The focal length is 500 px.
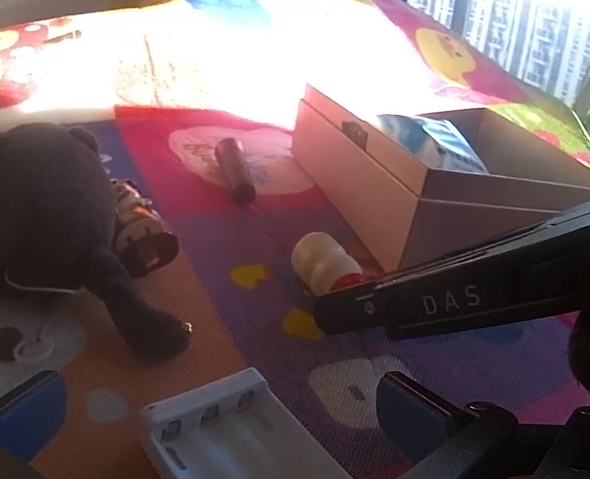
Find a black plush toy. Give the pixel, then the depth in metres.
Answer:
(46,213), 0.181 metres

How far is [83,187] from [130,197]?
0.192 feet

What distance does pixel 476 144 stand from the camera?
1.556 feet

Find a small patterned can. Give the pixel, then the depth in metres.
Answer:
(142, 230), 0.237 metres

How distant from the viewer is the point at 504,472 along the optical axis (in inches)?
3.41

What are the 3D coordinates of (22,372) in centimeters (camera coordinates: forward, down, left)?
(16.9, 5.2, 10.4)

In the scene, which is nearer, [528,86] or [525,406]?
[525,406]

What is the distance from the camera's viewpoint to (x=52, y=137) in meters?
0.200

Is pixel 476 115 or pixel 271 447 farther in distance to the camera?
pixel 476 115

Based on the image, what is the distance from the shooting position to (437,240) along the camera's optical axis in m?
0.267

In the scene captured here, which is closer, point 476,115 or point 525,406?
point 525,406

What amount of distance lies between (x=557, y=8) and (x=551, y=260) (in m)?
2.816

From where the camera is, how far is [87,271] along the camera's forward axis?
0.195m

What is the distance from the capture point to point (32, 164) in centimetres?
18.6

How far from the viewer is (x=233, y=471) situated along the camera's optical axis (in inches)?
5.38

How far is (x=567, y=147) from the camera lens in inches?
23.40

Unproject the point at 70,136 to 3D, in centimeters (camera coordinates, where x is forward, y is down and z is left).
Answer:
(20.7, -4.7, 9.9)

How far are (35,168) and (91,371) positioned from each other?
86 millimetres

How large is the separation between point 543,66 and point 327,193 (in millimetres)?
2663

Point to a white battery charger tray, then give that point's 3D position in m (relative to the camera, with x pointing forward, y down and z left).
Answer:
(238, 449), at (0.143, 0.064, 0.016)
